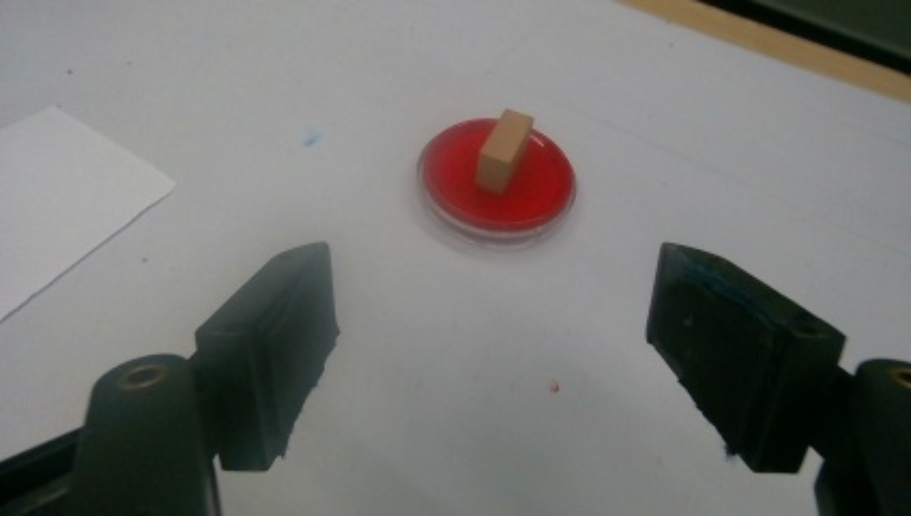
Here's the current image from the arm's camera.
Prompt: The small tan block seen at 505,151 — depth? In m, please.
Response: 0.209

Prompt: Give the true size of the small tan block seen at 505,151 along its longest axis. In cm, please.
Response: 4.1

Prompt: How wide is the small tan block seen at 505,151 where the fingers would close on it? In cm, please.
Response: 1.7

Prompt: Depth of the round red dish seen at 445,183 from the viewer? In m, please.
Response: 0.227

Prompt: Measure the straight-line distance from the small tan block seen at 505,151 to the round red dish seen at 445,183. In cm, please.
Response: 3.5

